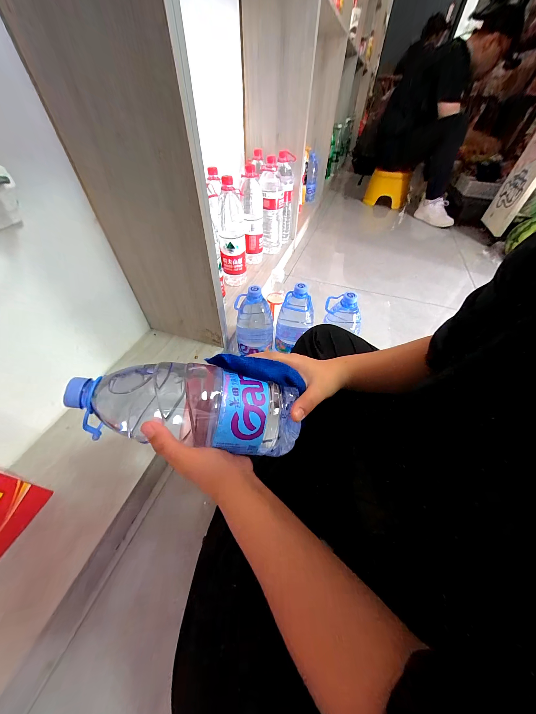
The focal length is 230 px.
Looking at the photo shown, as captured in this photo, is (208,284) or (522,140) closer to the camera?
(208,284)

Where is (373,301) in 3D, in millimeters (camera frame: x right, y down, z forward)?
(410, -214, 901)

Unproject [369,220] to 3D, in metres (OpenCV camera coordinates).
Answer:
(0.698, -0.940, 1.597)

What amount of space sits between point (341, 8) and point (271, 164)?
95.9 cm

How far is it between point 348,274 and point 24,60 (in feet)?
3.242

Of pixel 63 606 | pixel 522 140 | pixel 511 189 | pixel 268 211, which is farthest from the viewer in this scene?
pixel 522 140

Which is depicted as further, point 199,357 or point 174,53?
point 199,357

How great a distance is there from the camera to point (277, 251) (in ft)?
3.291

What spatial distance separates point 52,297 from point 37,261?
69mm

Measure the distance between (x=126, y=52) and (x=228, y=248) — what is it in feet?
1.478

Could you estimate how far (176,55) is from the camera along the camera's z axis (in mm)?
275

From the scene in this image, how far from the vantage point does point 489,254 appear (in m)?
1.166

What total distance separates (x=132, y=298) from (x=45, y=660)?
24.78 inches

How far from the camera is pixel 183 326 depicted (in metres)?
0.634

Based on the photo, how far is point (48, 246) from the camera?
41.5 cm

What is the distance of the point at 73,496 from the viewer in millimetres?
412

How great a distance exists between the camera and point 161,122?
33.4 centimetres

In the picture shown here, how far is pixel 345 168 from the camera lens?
78.70 inches

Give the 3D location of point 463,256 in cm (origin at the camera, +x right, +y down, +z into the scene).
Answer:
(100.5, -51.7, 119.6)

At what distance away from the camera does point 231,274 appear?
32.08 inches

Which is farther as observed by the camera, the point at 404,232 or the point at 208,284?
the point at 404,232

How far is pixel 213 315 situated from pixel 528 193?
1.567 meters

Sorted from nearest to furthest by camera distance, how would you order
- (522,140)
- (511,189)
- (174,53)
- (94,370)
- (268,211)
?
(174,53) < (94,370) < (268,211) < (511,189) < (522,140)
